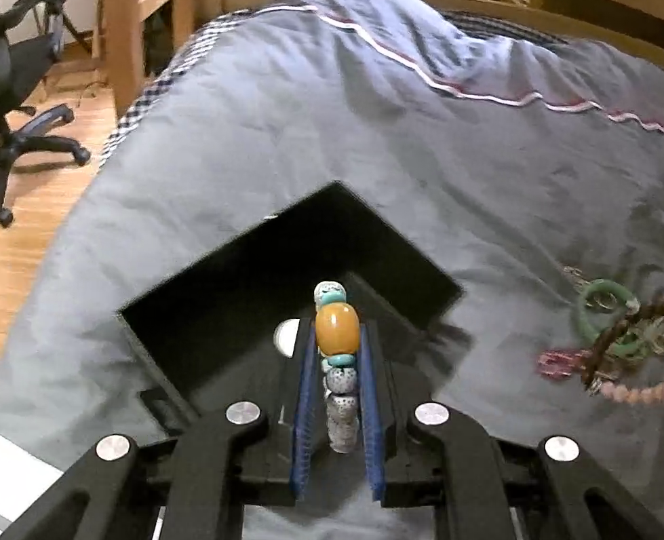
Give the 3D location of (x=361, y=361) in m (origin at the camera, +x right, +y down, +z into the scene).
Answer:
(0.007, 0.023, 0.102)

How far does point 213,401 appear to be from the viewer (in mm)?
244

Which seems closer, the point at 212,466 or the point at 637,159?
the point at 212,466

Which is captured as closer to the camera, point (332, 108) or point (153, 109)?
point (153, 109)

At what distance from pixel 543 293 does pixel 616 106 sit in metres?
0.365

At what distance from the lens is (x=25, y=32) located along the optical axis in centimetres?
164.3

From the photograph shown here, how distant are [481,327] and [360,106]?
0.800 ft

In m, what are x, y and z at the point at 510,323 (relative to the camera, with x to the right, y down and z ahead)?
(0.137, 0.043, 0.303)

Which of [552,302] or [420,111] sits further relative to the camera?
[420,111]

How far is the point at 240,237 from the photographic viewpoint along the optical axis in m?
0.239

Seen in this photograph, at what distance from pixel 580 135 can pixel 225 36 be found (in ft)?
1.425

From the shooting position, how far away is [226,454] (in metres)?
0.070

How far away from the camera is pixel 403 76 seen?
1.444 feet

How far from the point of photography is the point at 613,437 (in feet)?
0.779

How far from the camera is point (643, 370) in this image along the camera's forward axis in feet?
0.887

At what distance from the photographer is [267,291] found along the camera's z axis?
0.945 feet

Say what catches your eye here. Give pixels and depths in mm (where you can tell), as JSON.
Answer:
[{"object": "grey bead bracelet", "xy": [340, 361]}, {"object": "open black box", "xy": [242, 287], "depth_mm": 268}]

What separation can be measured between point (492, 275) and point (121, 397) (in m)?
0.285
